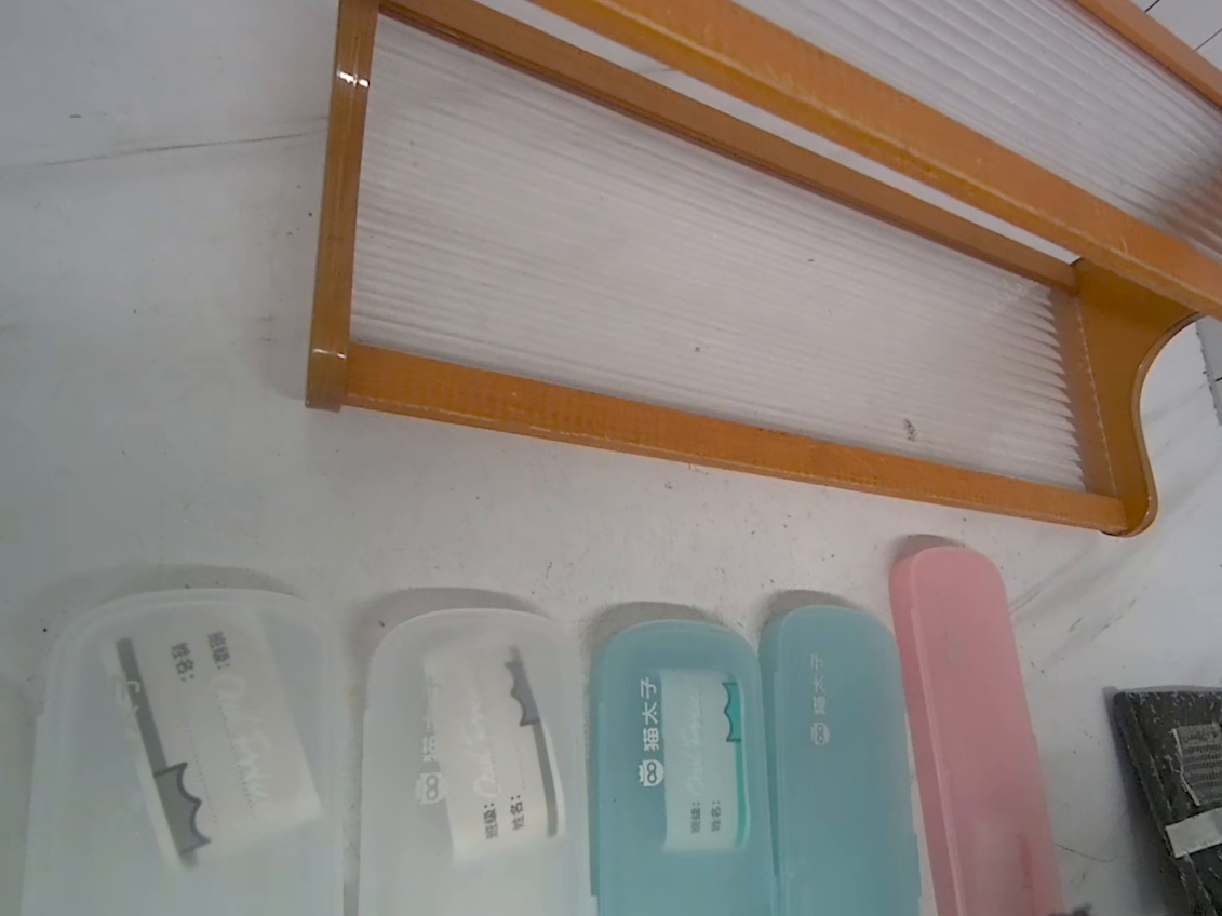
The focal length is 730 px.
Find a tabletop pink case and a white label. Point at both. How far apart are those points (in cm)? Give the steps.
Tabletop pink case: at (963, 682), depth ≈ 39.4 cm
White label: at (214, 722), depth ≈ 22.6 cm
Offset in the image plane ≈ 30.1 cm
Depth offset = 39.4 - 22.6 = 16.8 cm
Total distance = √(offset in the image plane² + depth offset²) = √(30.1² + 16.8²) = 34.5 cm
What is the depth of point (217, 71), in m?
0.273
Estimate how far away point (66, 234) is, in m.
0.236
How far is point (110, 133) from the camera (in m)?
0.250
